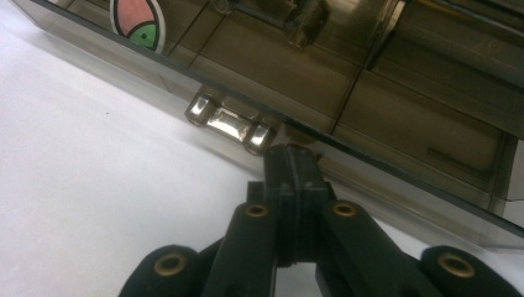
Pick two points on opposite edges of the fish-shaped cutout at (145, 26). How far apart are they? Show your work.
Real size ~ 2.2 cm
Edges: (113, 26), (164, 26)
Apparent size = 164 - 113 = 51 px
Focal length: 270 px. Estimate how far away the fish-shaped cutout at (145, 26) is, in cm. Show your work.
Distance = focal length * real size / apparent size = 270 * 2.2 / 51 = 11.6 cm
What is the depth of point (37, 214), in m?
0.111
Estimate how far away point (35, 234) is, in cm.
10.8
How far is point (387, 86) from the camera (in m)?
0.120
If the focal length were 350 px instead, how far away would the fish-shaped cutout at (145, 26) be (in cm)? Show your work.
Distance = focal length * real size / apparent size = 350 * 2.2 / 51 = 15.1 cm
